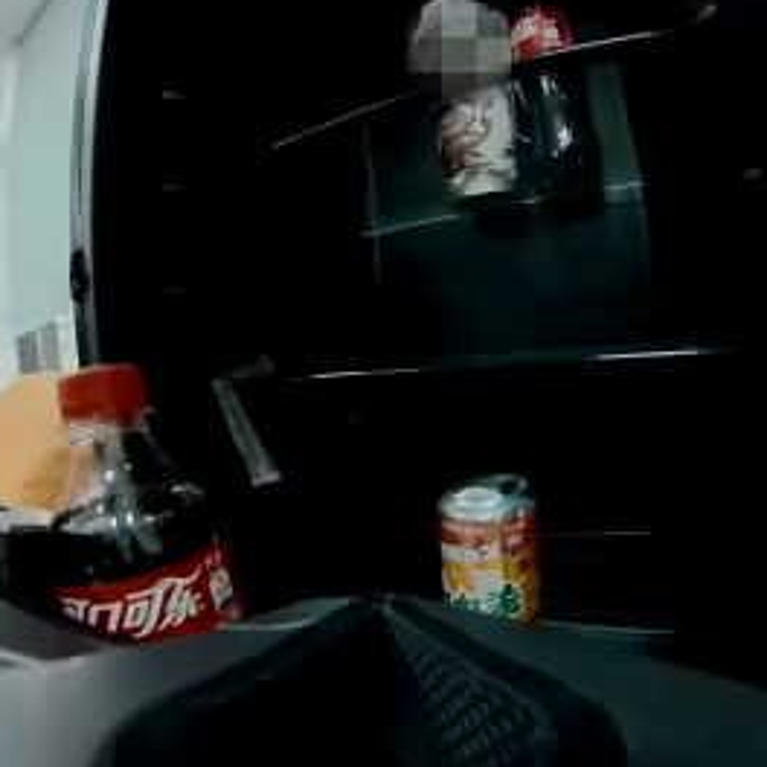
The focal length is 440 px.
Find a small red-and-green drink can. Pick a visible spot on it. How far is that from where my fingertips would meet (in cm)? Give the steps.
Where the fingertips would meet: pixel (368, 600), depth ≈ 10.7 cm
Small red-and-green drink can: pixel (483, 550), depth ≈ 24.9 cm
Ahead = object depth - fingertip depth = 24.9 - 10.7 = 14.2 cm
Right of the fingertips ≈ 5.9 cm
Down from the fingertips ≈ 3.9 cm
Straight-line distance = sqrt(ahead^2 + right^2 + down^2) = sqrt(14.2^2 + 5.9^2 + 3.9^2) = 15.9 cm
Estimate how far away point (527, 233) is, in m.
0.39
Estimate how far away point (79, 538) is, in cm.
11.0
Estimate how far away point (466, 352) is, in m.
0.44
